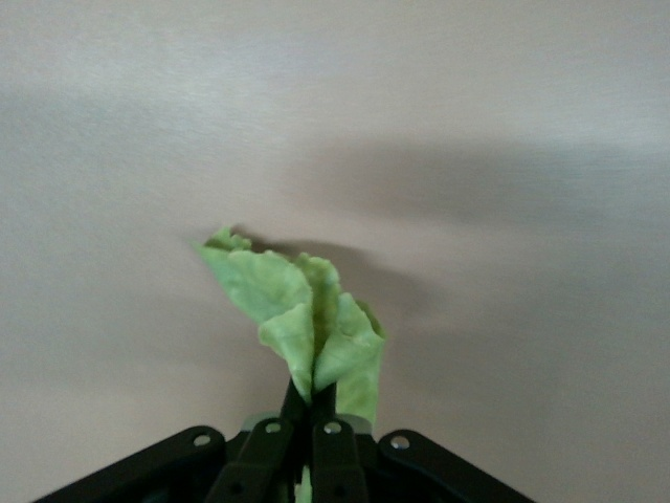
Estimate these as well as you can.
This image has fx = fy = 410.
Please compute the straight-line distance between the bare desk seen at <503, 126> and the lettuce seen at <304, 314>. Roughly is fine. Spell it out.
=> Four inches
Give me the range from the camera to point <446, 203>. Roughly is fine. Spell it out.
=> Seven inches
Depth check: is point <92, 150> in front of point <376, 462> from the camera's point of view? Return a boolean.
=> False
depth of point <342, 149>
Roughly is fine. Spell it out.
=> Seven inches
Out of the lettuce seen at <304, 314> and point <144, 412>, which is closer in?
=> The lettuce seen at <304, 314>
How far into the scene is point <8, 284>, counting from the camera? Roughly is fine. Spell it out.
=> Eight inches
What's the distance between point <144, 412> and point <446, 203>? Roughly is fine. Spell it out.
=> Seven inches
